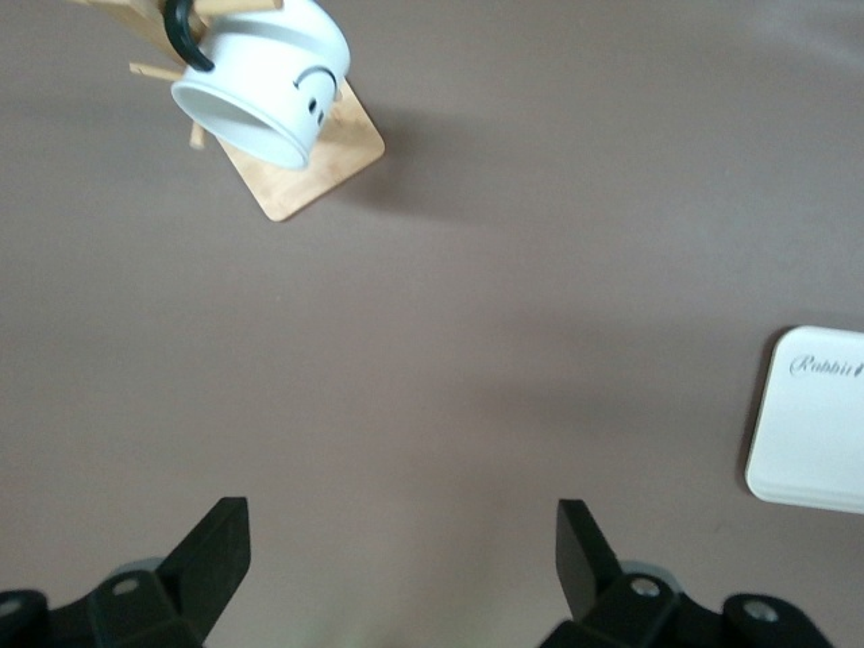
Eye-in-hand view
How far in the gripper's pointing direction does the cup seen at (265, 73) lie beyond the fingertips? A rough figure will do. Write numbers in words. seventeen centimetres
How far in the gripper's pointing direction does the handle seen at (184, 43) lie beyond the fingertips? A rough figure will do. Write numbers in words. sixteen centimetres
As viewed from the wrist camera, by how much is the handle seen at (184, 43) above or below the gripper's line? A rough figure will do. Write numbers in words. twenty-two centimetres up
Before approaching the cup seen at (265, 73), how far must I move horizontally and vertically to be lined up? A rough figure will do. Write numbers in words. ten centimetres left; twenty-one centimetres up
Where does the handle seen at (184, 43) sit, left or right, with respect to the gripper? left
